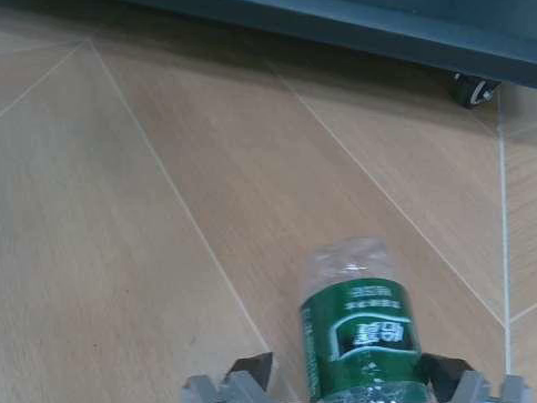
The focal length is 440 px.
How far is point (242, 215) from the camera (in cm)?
31.0
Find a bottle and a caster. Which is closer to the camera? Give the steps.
Bottle: at (361, 345), depth ~ 18.7 cm
Caster: at (472, 91), depth ~ 39.7 cm
Compare the depths: 18.7 < 39.7
Closer to the camera: bottle
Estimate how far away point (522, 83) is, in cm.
34.0
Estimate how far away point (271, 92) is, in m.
0.395
